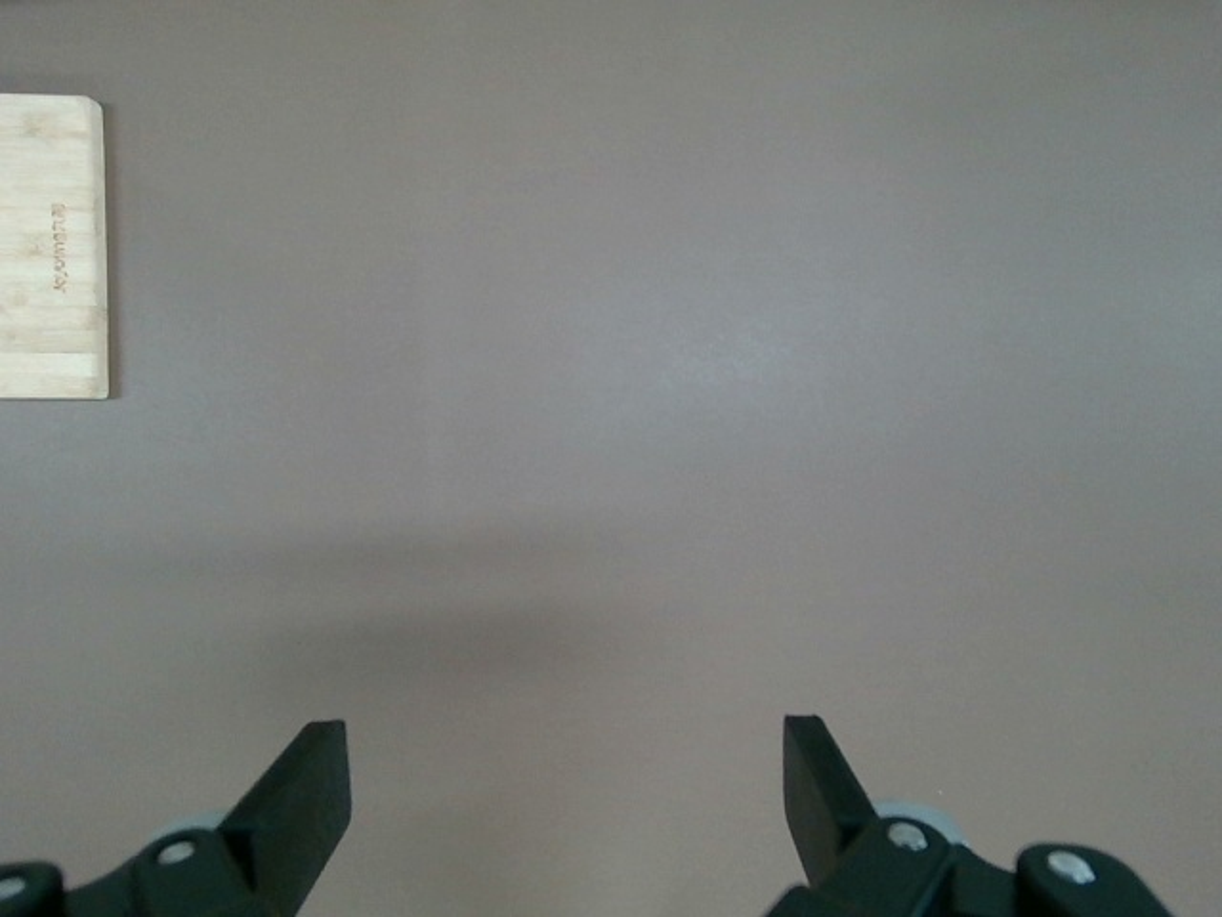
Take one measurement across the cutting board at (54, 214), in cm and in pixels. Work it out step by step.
Real size ≈ 23.7 cm
Edges: (54, 96), (54, 398)
Size in pixels = 398 - 96 = 302 px
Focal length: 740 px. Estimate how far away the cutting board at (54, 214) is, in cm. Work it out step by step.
Depth = focal length * real size / size in pixels = 740 * 23.7 / 302 = 58.1 cm
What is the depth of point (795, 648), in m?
0.617
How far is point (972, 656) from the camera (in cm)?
62.0
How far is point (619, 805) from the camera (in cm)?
61.9
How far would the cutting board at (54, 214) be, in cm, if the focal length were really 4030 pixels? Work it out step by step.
Depth = focal length * real size / size in pixels = 4030 * 23.7 / 302 = 316.3 cm
